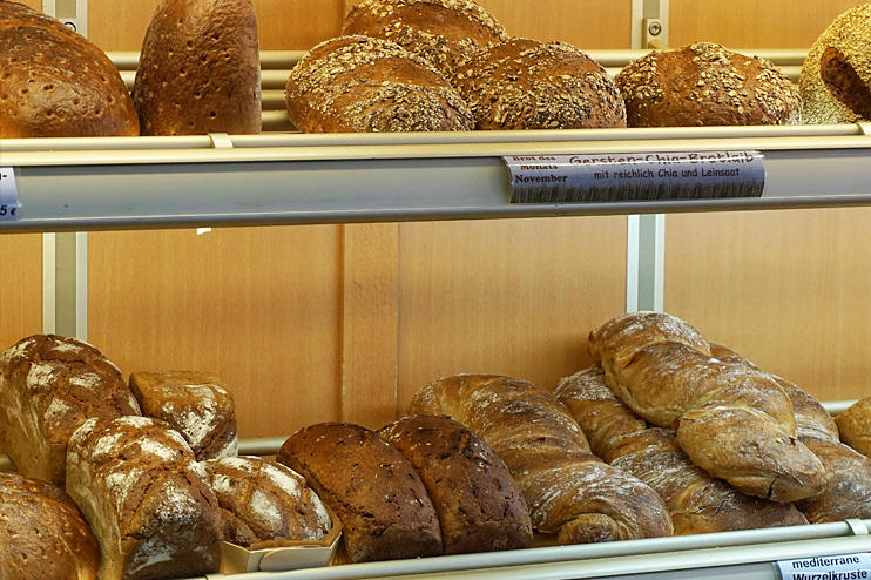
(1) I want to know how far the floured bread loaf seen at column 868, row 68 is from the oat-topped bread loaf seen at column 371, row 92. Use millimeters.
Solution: Looks like 543 millimeters.
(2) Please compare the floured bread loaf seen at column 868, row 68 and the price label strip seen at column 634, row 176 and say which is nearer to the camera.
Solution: The closer one is the price label strip.
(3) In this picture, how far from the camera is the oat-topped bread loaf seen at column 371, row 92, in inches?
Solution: The oat-topped bread loaf seen at column 371, row 92 sits about 73.3 inches away.
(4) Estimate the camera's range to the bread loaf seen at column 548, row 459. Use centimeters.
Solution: It's 208.8 centimeters away.
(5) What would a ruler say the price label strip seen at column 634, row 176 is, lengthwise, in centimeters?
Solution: 23.0 centimeters end to end.
